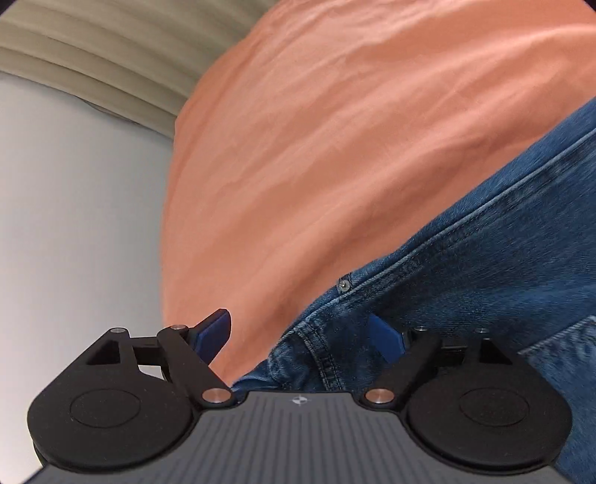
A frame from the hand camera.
Does the camera see the surface at x=444, y=97 at a greater distance than the surface at x=424, y=443? yes
How far is it from the surface at x=316, y=207 over to the surface at x=144, y=165 (millimeters)? Roughly is fine. 1210 mm
Tell me the distance from the viewpoint to the surface at x=241, y=166. In millimeters, please. Roughly is fine. 370 mm
